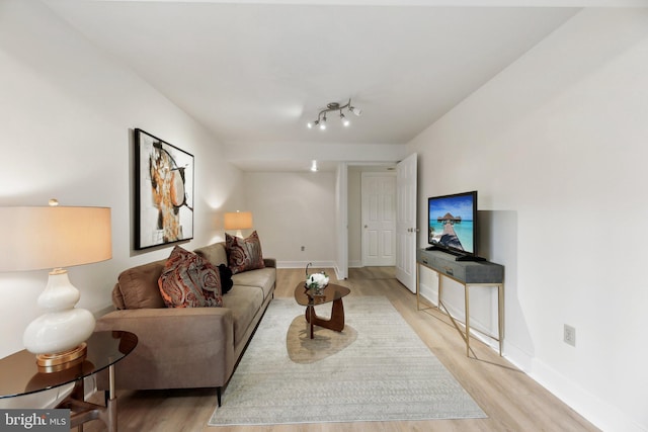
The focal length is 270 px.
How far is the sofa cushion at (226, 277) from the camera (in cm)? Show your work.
Edge pixels: (221, 263), (226, 294)
Real size ~ 29.7 cm
Size in pixels = sqrt((226 - 221)**2 + (294 - 263)**2) = 31 px
Distance from the camera = focal length * real size / size in pixels = 270 * 29.7 / 31 = 258.7 cm
